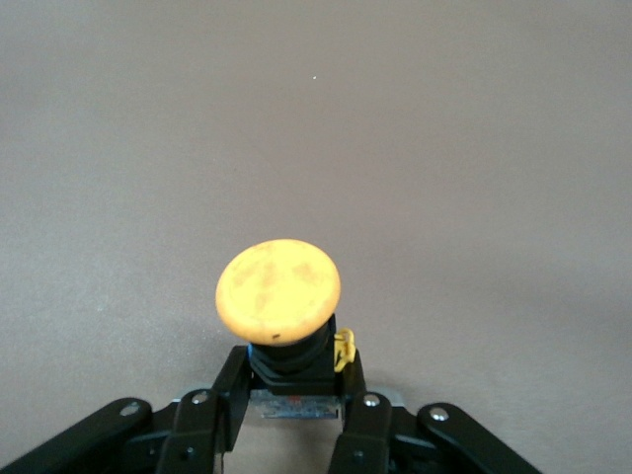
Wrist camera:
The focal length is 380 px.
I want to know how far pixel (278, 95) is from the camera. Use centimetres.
29.6 cm
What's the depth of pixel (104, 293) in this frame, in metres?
0.216 m
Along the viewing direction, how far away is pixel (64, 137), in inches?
11.0 in
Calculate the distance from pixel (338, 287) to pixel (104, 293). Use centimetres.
16.4 cm
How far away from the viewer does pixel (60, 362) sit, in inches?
7.7 in
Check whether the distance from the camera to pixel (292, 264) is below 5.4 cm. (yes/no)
no
